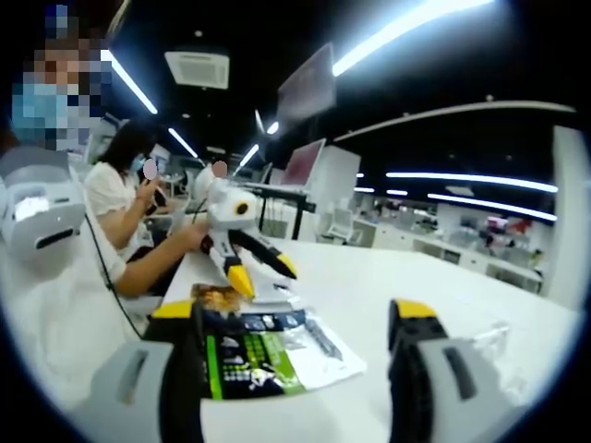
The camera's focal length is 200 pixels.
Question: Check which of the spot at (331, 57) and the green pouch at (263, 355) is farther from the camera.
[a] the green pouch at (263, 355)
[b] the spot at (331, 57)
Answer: b

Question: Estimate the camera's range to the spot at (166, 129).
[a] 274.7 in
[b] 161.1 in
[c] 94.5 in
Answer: b

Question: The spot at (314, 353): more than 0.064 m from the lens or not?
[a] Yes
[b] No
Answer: a

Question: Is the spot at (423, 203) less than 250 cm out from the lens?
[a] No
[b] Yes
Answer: a

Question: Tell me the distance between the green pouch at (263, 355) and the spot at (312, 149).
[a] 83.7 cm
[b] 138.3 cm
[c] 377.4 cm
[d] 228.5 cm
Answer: a

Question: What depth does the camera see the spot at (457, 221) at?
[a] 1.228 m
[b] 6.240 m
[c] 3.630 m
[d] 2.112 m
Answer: c

